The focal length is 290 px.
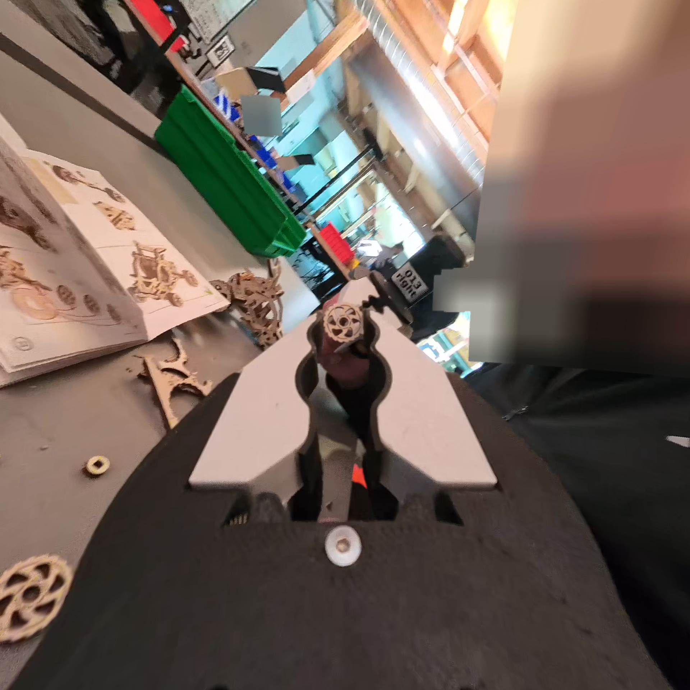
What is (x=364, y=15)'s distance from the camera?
335.3 cm

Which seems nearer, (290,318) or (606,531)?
(606,531)

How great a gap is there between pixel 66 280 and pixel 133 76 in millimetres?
2321

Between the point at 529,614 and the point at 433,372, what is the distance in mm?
60

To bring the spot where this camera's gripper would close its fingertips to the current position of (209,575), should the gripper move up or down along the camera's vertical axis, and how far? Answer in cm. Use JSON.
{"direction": "down", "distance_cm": 5.2}

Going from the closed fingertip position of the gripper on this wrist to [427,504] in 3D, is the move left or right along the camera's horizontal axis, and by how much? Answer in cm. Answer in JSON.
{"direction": "right", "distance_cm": 1.6}

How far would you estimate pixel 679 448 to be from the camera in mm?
175

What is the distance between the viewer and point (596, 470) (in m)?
0.195

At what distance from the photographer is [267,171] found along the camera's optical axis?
9.754 feet

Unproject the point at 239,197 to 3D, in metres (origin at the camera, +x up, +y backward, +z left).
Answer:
(0.273, -0.536, 0.196)

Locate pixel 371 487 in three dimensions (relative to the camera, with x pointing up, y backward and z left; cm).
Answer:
(-16.1, -32.7, -3.0)

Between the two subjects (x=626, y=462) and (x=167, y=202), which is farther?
(x=167, y=202)

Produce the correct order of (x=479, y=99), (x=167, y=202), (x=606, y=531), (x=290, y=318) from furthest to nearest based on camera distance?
(x=479, y=99) → (x=290, y=318) → (x=167, y=202) → (x=606, y=531)

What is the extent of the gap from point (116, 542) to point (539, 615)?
71mm

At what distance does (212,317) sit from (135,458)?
0.584ft

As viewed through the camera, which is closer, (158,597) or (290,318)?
(158,597)

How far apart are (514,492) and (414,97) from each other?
16.549 feet

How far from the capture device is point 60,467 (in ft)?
0.398

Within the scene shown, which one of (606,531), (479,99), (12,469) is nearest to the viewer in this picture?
(12,469)

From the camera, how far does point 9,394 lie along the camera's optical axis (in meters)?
0.123

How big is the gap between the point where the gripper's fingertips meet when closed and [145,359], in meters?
0.129

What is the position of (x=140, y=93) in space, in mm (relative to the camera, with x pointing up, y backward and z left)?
(1812, -2090, 1475)

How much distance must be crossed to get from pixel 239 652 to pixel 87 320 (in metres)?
0.187

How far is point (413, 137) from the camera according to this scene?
3.943 meters

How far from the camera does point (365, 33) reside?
12.933 ft

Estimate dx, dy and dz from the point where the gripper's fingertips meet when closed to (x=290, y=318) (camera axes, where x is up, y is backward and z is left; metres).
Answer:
(0.033, -0.376, 0.099)

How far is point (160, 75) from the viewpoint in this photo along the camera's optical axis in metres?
2.015
